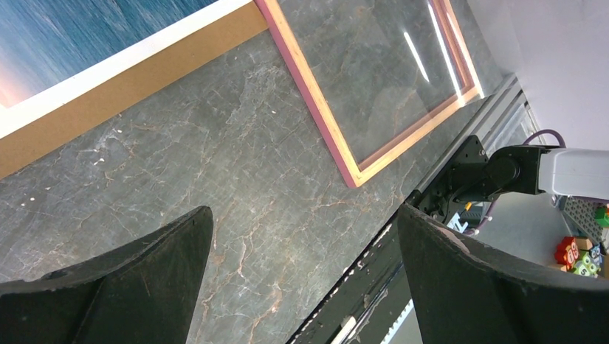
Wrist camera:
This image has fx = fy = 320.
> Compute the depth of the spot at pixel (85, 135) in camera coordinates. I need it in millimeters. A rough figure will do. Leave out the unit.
293
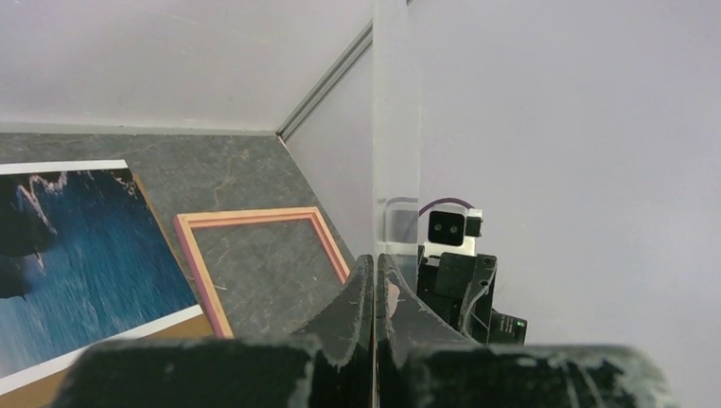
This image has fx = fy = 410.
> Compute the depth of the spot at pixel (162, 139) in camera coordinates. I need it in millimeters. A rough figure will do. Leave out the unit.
798
